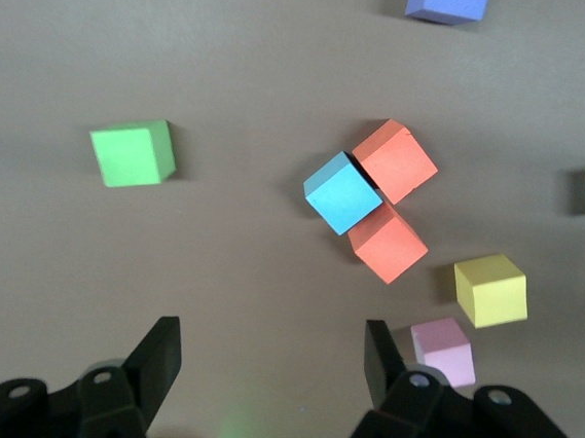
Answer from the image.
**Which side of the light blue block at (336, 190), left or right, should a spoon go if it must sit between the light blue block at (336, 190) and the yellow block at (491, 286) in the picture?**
right

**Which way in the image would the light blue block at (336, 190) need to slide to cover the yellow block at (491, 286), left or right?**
right

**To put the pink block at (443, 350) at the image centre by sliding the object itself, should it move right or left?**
left

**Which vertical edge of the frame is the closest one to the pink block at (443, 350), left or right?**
right

